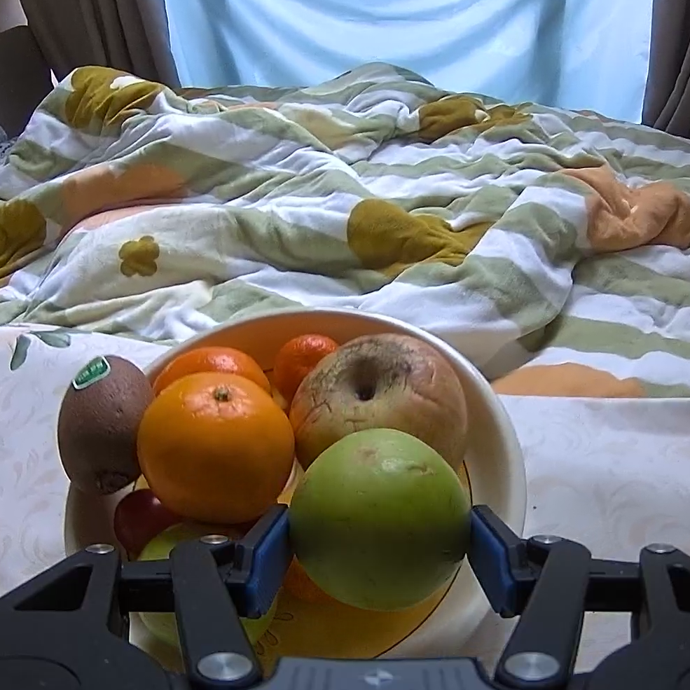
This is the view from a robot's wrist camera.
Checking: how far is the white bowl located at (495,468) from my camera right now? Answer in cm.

About 20.4 cm.

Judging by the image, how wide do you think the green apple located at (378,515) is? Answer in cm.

About 4.5 cm.

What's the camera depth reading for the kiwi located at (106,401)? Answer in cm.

About 18.6 cm.

